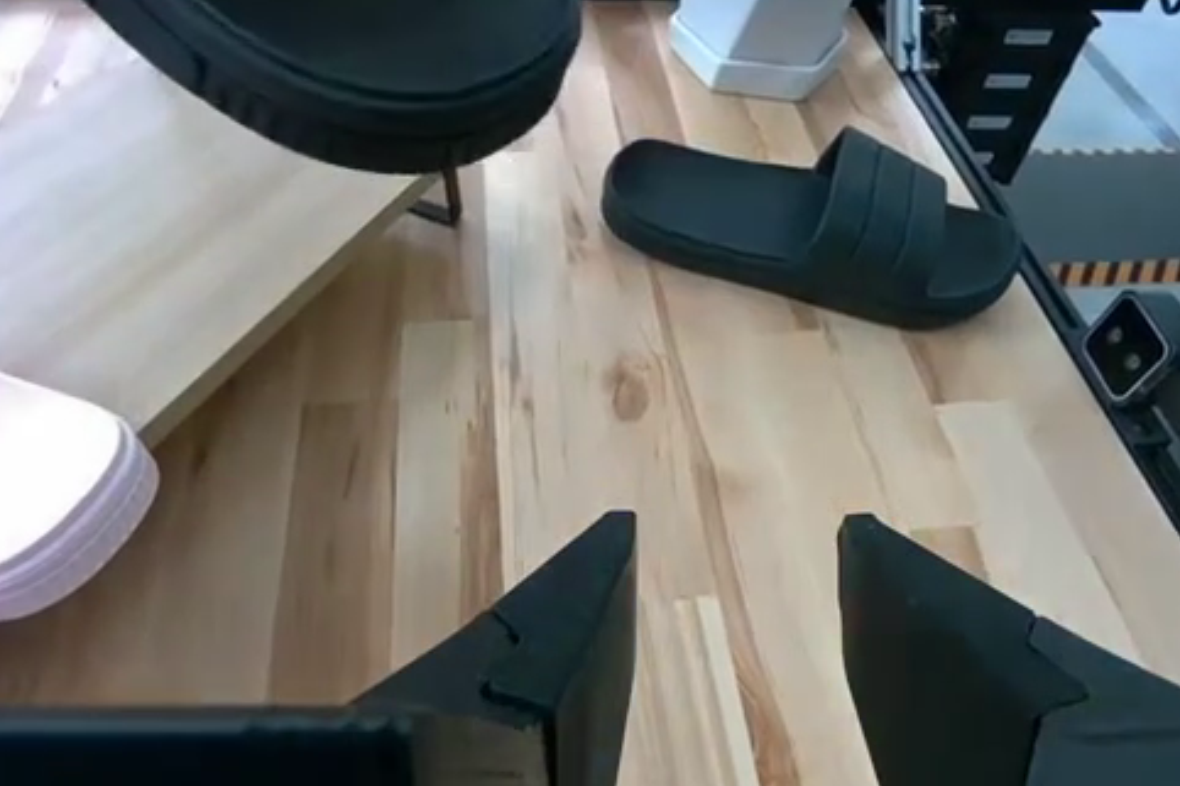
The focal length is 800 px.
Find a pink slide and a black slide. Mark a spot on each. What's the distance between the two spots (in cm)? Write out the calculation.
Pink slide: at (20, 468), depth ≈ 25.2 cm
Black slide: at (843, 236), depth ≈ 42.1 cm
Gap across the image ≈ 32.0 cm
Depth gap = 42.1 - 25.2 = 16.9 cm
Distance = √(gap across the image² + depth gap²) = √(32.0² + 16.9²) = 36.2 cm
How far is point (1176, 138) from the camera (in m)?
2.25
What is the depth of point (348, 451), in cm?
36.2
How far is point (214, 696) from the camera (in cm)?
29.3
